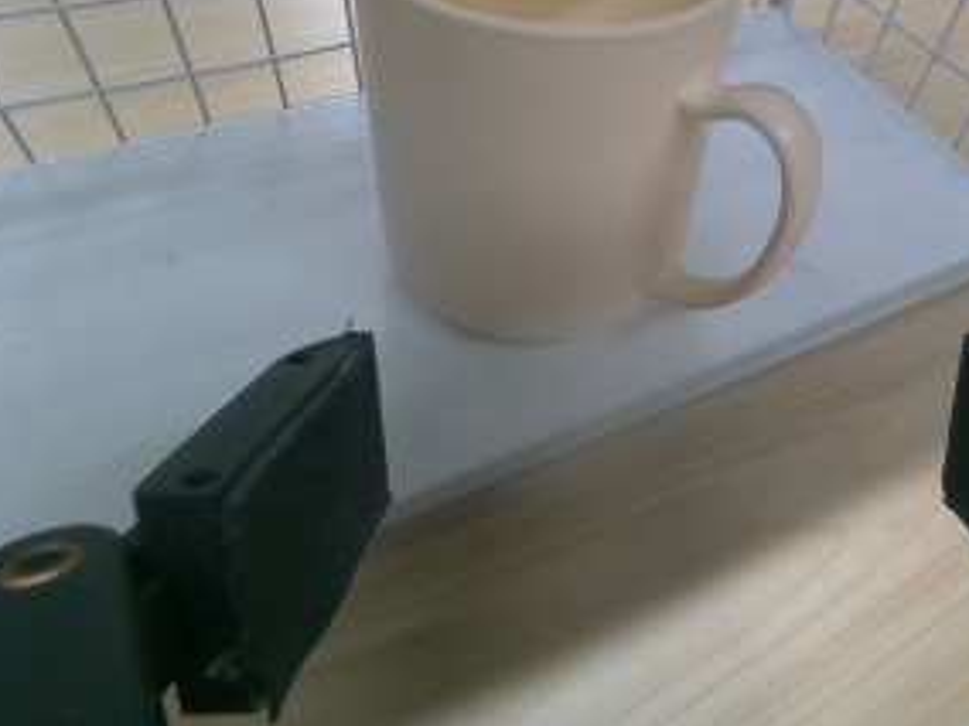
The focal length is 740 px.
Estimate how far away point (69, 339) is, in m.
0.185
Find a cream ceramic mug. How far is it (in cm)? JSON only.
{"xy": [551, 124], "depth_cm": 13.9}
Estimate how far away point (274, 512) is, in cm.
7.1
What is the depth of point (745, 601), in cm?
17.7
